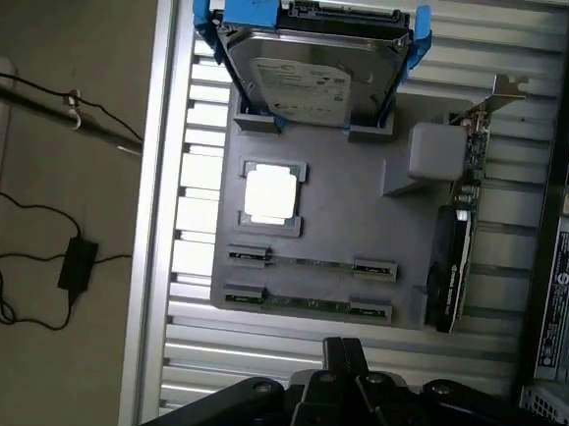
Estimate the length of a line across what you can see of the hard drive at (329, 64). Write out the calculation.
Real size ≈ 11.1 cm
Endpoints: (217, 59), (411, 68)
Size in the image = √((411 - 217)² + (68 - 59)²) = 194 px
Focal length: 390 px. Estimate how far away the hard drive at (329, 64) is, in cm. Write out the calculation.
Depth = focal length × real size / size in the image = 390 × 11.1 / 194 = 22.3 cm
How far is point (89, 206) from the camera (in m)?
1.222
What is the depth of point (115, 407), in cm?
125.8
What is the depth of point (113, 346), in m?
1.244
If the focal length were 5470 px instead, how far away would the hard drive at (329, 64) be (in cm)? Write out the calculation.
Depth = focal length × real size / size in the image = 5470 × 11.1 / 194 = 313.0 cm
